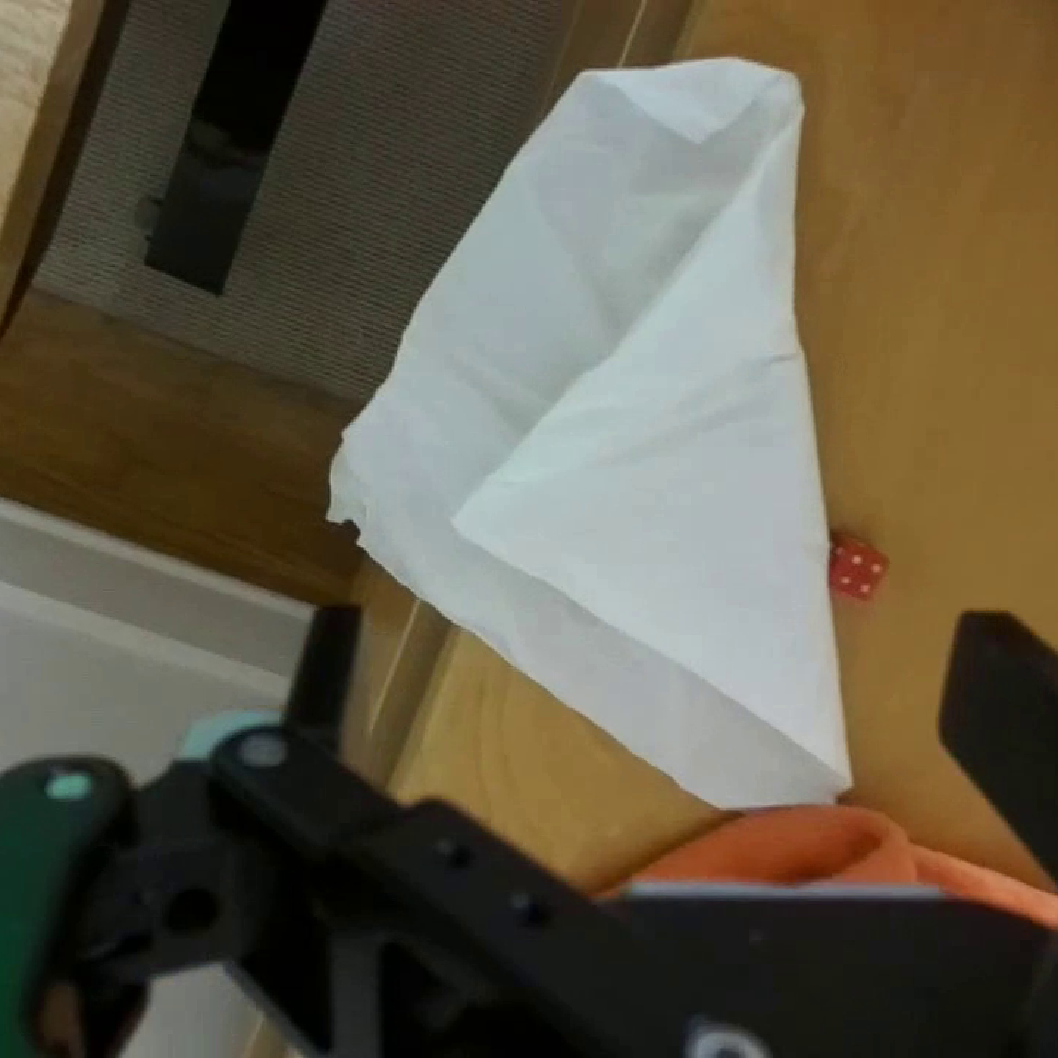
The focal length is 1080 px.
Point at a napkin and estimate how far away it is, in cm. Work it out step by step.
Position in the image: (650, 456)
Edge pixels: (552, 108), (595, 722)
Size in pixels = √((595 - 552)² + (722 - 108)²) = 616 px
Real size ≈ 18.8 cm
Distance = focal length · real size / size in pixels = 1080 · 18.8 / 616 = 33.0 cm
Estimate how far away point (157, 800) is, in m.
0.11
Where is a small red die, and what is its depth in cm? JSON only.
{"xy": [858, 567], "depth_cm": 33.5}
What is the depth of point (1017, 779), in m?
0.14
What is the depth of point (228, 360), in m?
1.07
